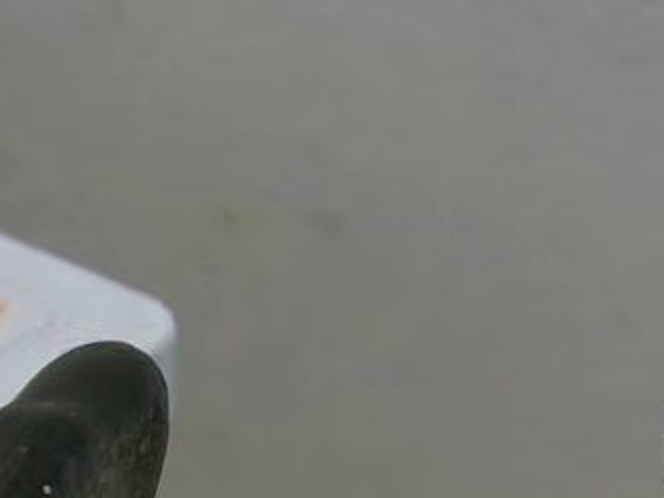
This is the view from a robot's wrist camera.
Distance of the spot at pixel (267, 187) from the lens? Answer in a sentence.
The z-distance from the camera to the spot at pixel (267, 187) is 0.508 meters.
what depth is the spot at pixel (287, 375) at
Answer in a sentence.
The camera depth at the spot at pixel (287, 375) is 0.548 meters.
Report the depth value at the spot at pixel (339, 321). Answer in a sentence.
The range from the camera to the spot at pixel (339, 321) is 0.514 meters.
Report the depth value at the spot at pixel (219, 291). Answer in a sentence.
The depth of the spot at pixel (219, 291) is 0.551 meters.
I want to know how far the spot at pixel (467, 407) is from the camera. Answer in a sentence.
The depth of the spot at pixel (467, 407) is 0.492 meters.
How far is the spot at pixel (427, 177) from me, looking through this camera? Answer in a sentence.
The camera is separated from the spot at pixel (427, 177) by 0.457 meters.
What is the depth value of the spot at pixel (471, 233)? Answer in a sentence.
The distance between the lens and the spot at pixel (471, 233) is 0.455 meters.
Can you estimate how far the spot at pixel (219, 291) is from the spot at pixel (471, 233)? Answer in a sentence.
As the crow flies, the spot at pixel (471, 233) to the spot at pixel (219, 291) is 0.186 meters.
